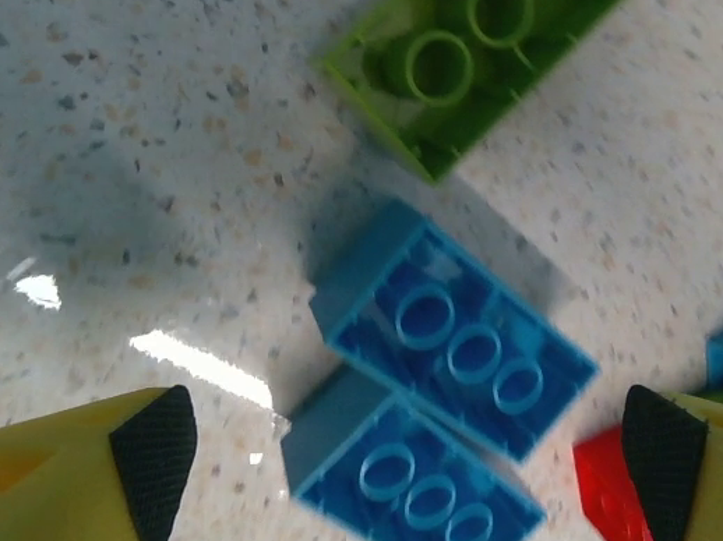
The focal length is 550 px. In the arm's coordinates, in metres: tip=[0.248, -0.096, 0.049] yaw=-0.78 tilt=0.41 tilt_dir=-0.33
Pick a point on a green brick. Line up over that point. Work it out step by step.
Green brick: pixel (493, 17)
Going straight down, the gripper lands at: (376, 362)
Offset right in the image ≈ 0.029 m
Offset up in the image ≈ 0.066 m
Image right, in the arm's axes = (cos(yaw), sin(yaw)) = (cos(-0.78), sin(-0.78)) = (0.711, -0.703)
Image up, in the arm's axes = (-sin(yaw), cos(yaw)) = (0.703, 0.711)
Move = offset right × image right + offset up × image up = 0.029 × (0.711, -0.703) + 0.066 × (0.703, 0.711) = (0.067, 0.027) m
Target = tip + move = (0.248, -0.096) + (0.067, 0.027) = (0.315, -0.069) m
Length of the move = √(0.067² + 0.027²) = 0.072 m
Lined up already (within 0.02 m)? 0.072 ≥ 0.02, so no
